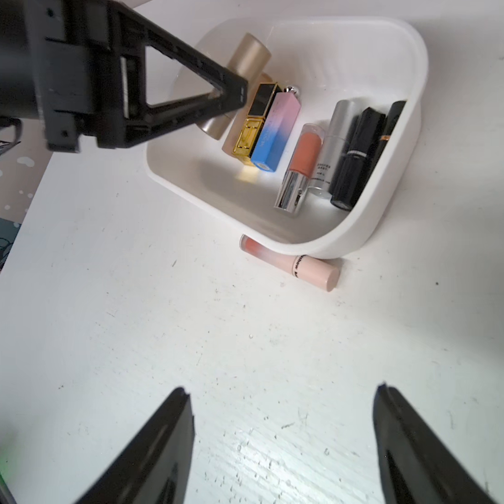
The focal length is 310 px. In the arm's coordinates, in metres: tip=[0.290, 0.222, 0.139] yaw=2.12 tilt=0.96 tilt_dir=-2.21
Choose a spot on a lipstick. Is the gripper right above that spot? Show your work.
Lipstick: at (293, 189)
Spot straight below the gripper: (376, 384)
Gap right in the picture ≈ -0.050 m
Gap up in the picture ≈ 0.140 m
Picture right, in the arm's axes = (cos(yaw), sin(yaw)) = (cos(2.12), sin(2.12)) = (-0.522, 0.853)
Picture up, in the arm's axes = (-sin(yaw), cos(yaw)) = (-0.853, -0.522)
Move = gap right × picture right + gap up × picture up = -0.050 × (-0.522, 0.853) + 0.140 × (-0.853, -0.522) = (-0.093, -0.116) m
Goal = tip + move = (0.290, 0.222) + (-0.093, -0.116) = (0.197, 0.106) m
Distance to move = √((-0.093)² + (-0.116)²) = 0.149 m
Lined up (within 0.02 m)? 0.149 ≥ 0.02, so no
